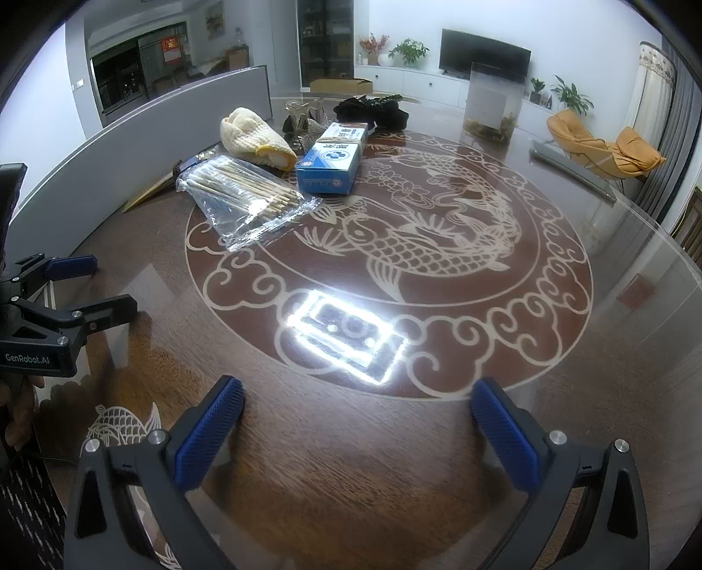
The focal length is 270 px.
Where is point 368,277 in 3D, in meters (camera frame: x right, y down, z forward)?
(0.007, -0.014, 0.158)

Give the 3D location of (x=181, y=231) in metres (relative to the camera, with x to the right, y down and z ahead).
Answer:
(-0.150, -0.059, 0.191)

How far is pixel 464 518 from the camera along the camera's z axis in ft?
0.27

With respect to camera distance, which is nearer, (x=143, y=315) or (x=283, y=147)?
(x=143, y=315)

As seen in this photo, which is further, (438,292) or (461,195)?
(461,195)

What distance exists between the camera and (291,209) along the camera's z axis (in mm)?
194

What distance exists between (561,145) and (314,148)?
197.0 centimetres

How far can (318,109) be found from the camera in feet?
0.84

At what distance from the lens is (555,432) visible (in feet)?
0.21

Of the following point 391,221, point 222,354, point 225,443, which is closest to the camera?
point 225,443

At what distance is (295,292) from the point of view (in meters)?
0.15

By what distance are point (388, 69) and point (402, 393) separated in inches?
124.11

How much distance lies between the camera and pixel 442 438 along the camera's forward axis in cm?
10.5

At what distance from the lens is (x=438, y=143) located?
294 mm

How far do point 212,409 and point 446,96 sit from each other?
9.846 ft

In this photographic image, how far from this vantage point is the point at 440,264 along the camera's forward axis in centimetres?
16.5

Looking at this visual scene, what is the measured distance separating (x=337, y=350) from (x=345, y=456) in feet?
0.17

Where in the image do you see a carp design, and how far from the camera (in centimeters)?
(420, 245), 17.5 centimeters
